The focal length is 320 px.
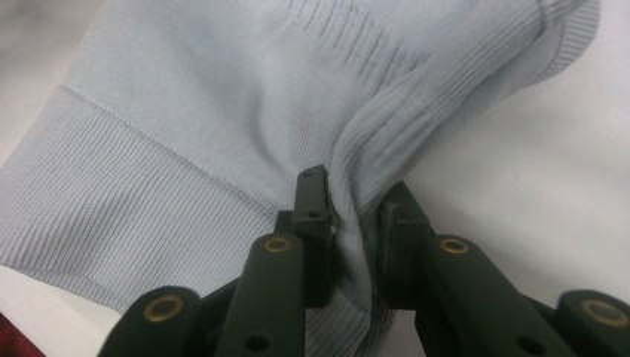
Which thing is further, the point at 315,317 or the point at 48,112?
the point at 48,112

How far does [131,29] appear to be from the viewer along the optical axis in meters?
0.13

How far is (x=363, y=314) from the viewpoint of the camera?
0.08 metres

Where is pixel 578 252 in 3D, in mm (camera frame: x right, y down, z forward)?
(84, 23, 101)

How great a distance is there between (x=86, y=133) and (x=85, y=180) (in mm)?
19

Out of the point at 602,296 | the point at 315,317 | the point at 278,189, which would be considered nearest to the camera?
the point at 602,296

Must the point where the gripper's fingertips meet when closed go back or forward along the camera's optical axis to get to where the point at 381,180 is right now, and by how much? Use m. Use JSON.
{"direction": "back", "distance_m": 0.029}

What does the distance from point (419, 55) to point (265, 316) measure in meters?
0.09

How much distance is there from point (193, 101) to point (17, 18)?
6.10 inches

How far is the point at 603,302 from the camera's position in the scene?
0.180 ft

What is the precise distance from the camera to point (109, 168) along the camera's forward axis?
0.12 metres

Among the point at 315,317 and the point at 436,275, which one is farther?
the point at 315,317

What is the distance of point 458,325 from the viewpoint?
5.0cm

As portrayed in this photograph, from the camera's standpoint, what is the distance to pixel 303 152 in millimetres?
106

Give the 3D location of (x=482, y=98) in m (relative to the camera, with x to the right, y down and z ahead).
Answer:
(0.048, -0.022, 0.091)

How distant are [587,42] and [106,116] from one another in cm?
16.3

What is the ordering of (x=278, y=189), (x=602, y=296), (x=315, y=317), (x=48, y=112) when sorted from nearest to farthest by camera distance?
(x=602, y=296)
(x=315, y=317)
(x=278, y=189)
(x=48, y=112)

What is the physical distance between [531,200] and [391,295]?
66 mm

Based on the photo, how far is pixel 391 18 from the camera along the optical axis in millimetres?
110

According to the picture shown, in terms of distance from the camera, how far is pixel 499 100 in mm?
117

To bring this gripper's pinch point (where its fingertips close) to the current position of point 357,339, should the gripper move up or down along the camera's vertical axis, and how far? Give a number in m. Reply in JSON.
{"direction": "down", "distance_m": 0.034}

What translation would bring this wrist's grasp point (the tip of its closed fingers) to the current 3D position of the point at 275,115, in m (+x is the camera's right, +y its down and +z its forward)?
(-0.022, -0.029, 0.001)

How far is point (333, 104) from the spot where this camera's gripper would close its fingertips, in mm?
31

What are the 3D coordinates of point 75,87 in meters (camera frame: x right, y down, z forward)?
(-0.099, -0.037, 0.132)

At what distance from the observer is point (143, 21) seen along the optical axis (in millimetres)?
135

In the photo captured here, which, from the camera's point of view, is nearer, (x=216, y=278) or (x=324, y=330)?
(x=324, y=330)

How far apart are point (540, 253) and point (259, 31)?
0.12 metres
